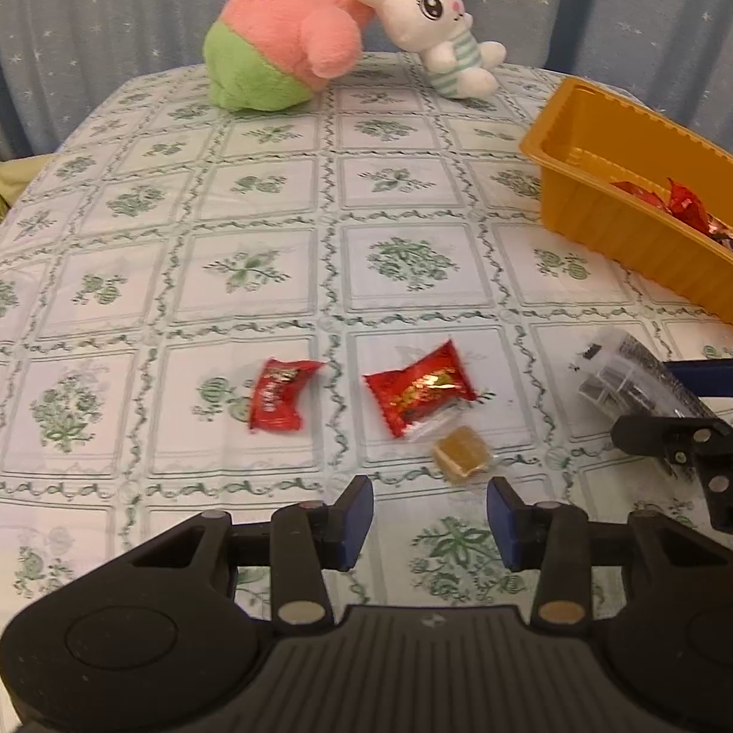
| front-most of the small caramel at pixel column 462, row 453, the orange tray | small caramel |
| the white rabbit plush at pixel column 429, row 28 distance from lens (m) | 0.324 |
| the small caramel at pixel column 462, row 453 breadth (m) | 0.022 |
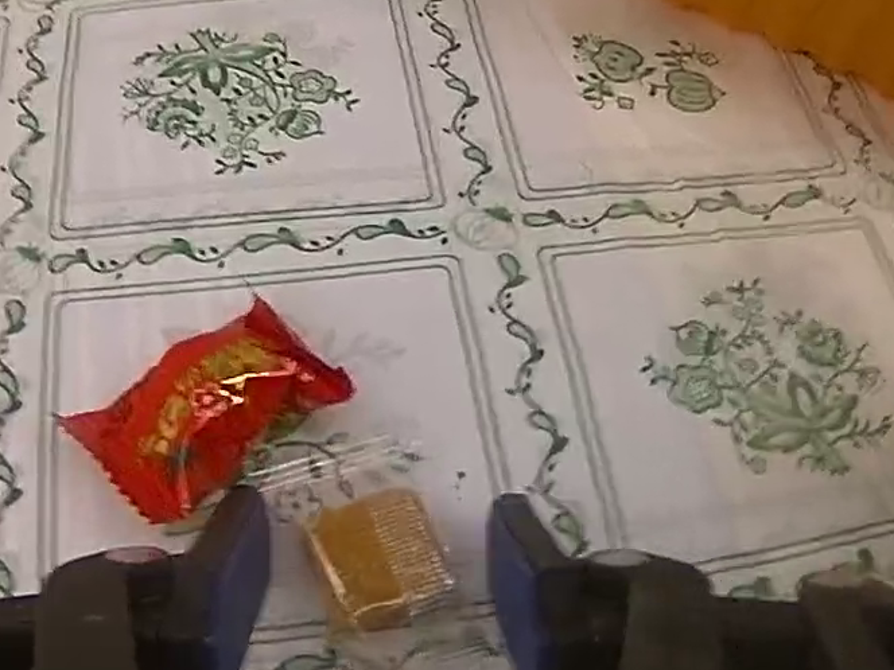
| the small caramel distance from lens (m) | 0.155 |
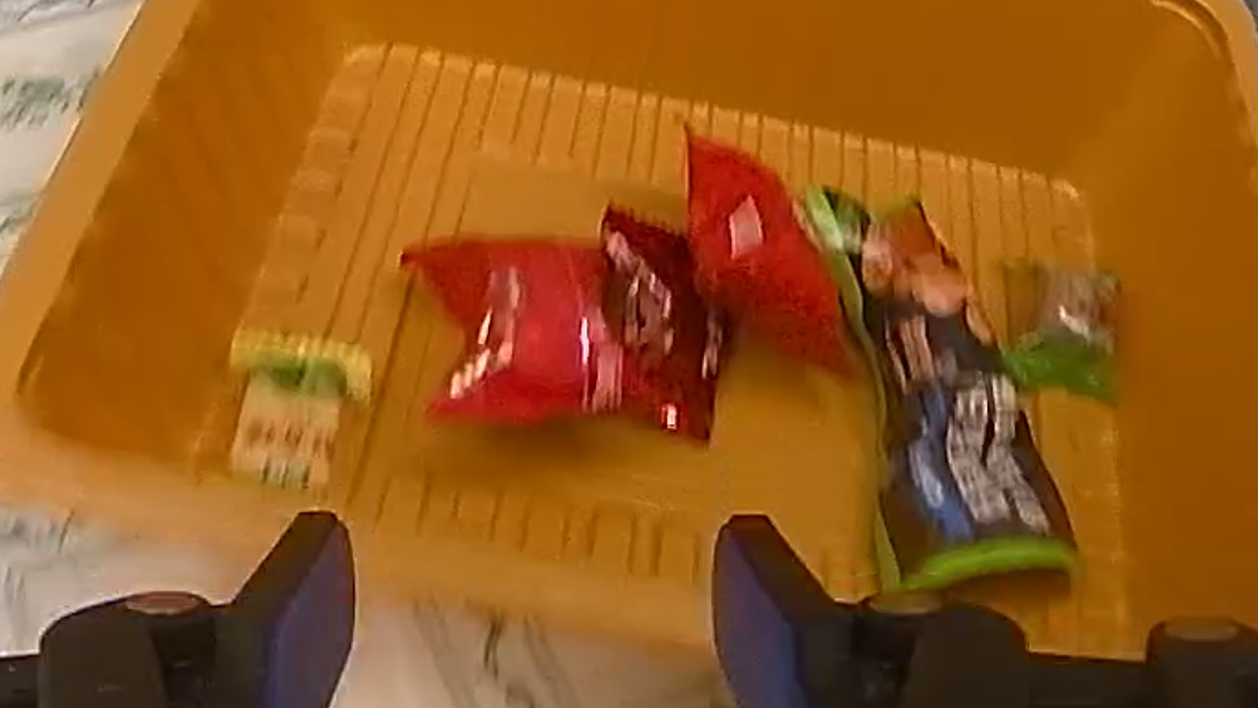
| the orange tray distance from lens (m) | 0.370 |
